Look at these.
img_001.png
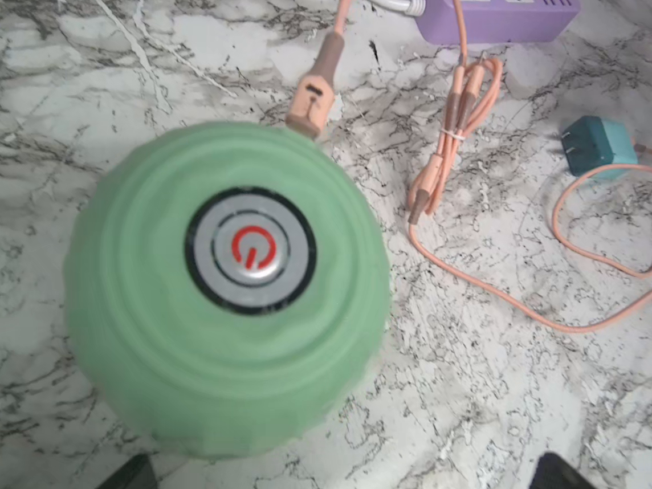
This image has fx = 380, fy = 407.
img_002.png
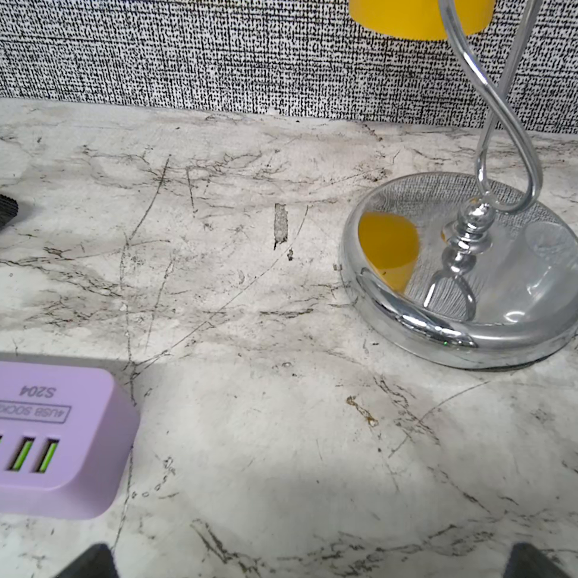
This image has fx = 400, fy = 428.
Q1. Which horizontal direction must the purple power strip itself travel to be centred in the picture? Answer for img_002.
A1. Right

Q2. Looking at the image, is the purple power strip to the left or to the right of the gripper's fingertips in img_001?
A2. Right

